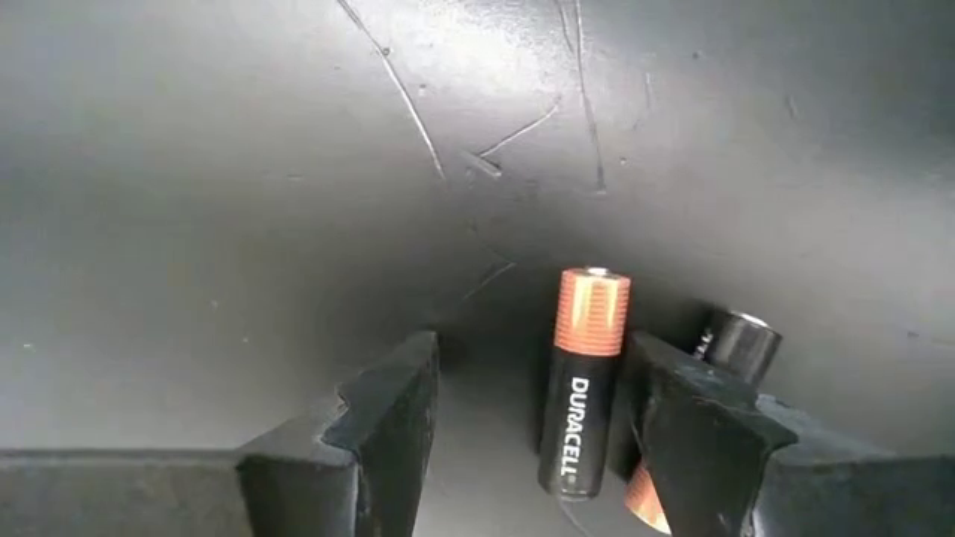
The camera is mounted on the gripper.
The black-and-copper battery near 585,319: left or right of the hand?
right

